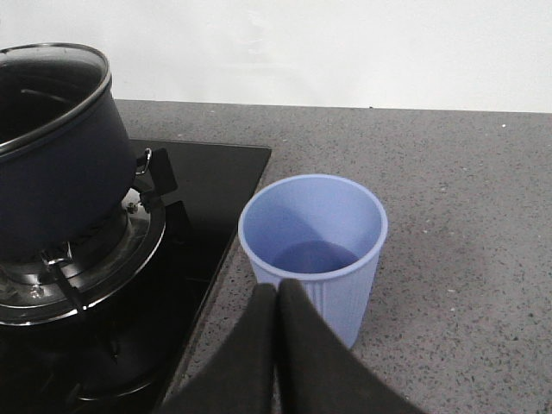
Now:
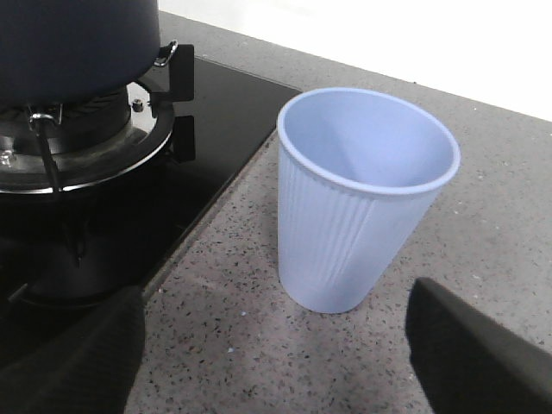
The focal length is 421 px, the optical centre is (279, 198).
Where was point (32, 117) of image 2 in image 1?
[48, 264]
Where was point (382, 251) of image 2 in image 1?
[350, 309]
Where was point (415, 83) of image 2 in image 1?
[371, 107]
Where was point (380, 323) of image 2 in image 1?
[374, 358]
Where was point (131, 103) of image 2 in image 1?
[126, 207]
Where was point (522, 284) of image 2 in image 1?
[492, 286]
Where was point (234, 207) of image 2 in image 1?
[232, 280]
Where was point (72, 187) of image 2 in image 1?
[94, 303]
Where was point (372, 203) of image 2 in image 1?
[323, 285]
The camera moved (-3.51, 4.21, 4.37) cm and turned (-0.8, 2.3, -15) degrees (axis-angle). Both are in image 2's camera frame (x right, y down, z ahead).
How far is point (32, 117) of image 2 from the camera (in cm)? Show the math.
In image 1: (48, 264)
Lens distortion: small
Without the rotation = (48, 264) rotated by (0.8, -2.3, 15) degrees = (17, 194)
Disparity in y = 194 - 117 = 77 px
Pixels from centre = 194 - 198 = -4 px
Depth = (focal length × move down - pixels from centre × move ahead) / disparity = (421 × 4.21 - (-4) × 4.37) / 77 = (1772.41 - (-17.48)) / 77 = 1789.89 / 77 = 23.2 cm
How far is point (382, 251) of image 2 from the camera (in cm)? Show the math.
In image 1: (350, 309)
Lens distortion: small
Without the rotation = (350, 309) rotated by (0.8, -2.3, 15) degrees = (303, 315)
Disparity in x = 303 - 382 = -79 px
Pixels from centre = 303 - 279 = 24 px
Depth = (focal length × move right - pixels from centre × move ahead) / disparity = (421 × (-3.51) - 24 × 4.37) / (-79) = (-1477.71 - 104.88) / (-79) = -1582.59 / (-79) = 20.0 cm
